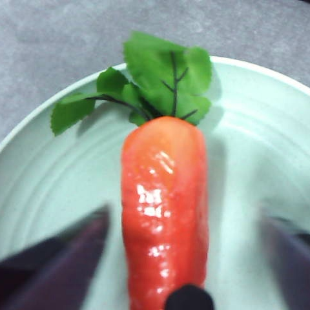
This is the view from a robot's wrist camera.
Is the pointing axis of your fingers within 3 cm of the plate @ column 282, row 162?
No
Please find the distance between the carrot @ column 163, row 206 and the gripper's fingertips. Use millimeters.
25 mm
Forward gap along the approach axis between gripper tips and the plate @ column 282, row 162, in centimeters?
2.3 cm
